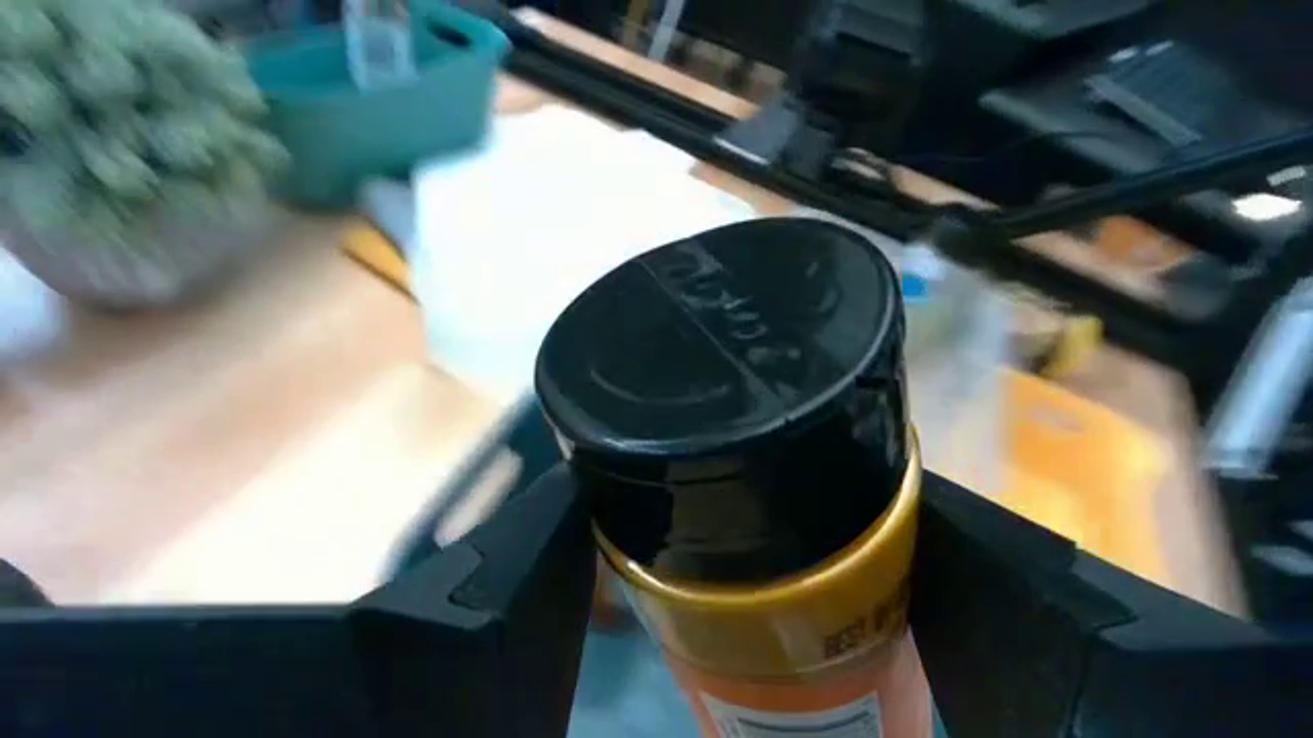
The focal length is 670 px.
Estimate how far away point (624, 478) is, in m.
0.073
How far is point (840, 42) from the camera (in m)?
0.503
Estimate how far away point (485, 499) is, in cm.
25.2
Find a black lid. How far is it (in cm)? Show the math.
Position in the image: (723, 396)
Opposite edges: (571, 460), (898, 351)
Apparent span = √((898 − 571)² + (460 − 351)²) = 345 px
Physical span ≈ 3.8 cm
Distance = focal length × physical span / apparent span = 670 × 3.8 / 345 = 7.4 cm
